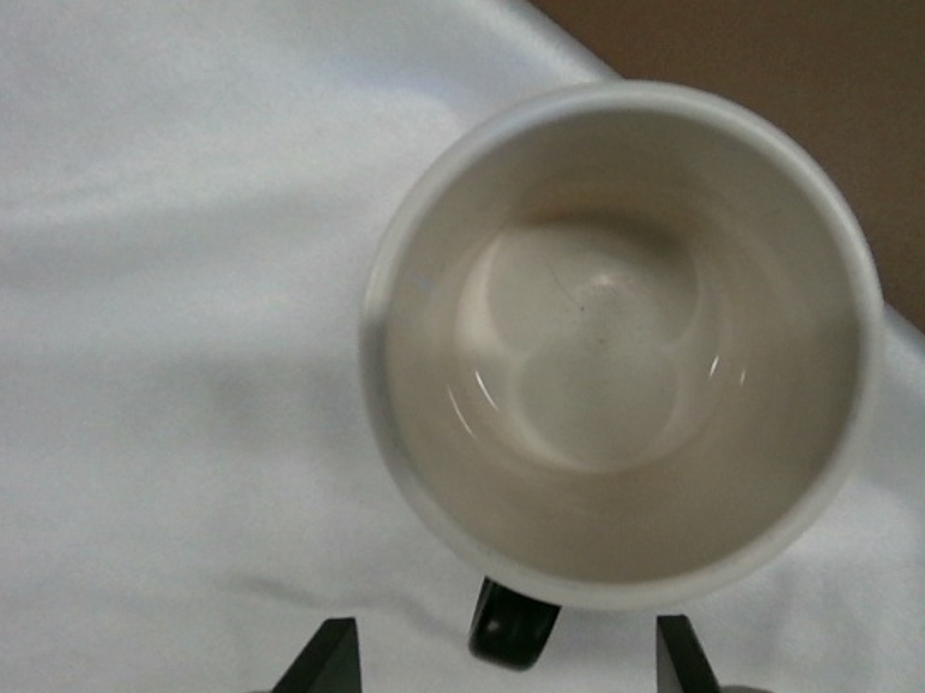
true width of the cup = 13.8cm
